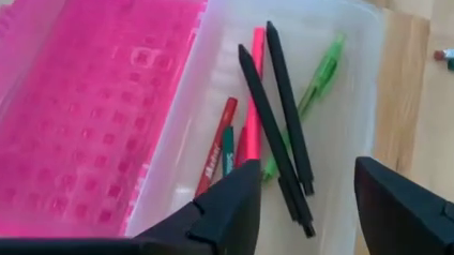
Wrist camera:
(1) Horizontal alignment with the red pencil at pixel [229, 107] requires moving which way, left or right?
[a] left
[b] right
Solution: a
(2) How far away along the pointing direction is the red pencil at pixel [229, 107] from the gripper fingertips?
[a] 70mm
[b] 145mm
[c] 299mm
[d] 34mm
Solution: b
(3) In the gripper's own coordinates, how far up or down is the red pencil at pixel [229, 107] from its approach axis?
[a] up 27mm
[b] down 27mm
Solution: b
